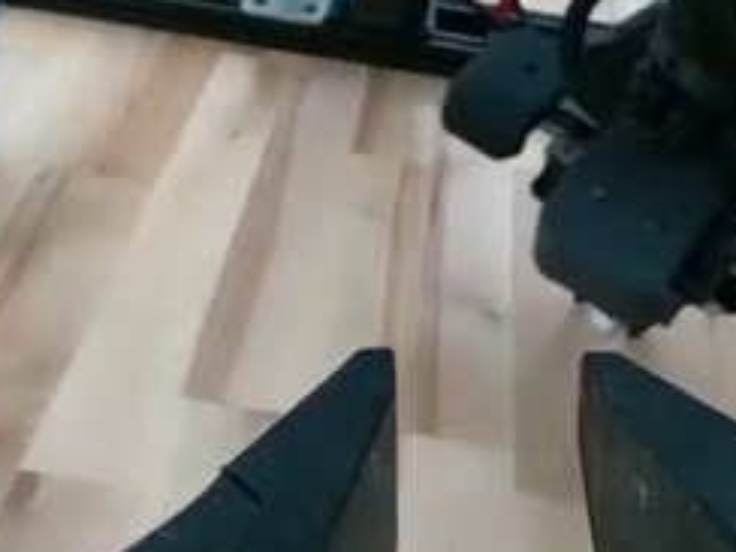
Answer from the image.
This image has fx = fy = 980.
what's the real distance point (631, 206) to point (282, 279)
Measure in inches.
around 6.9 in

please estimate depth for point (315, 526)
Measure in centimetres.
around 6.7 cm

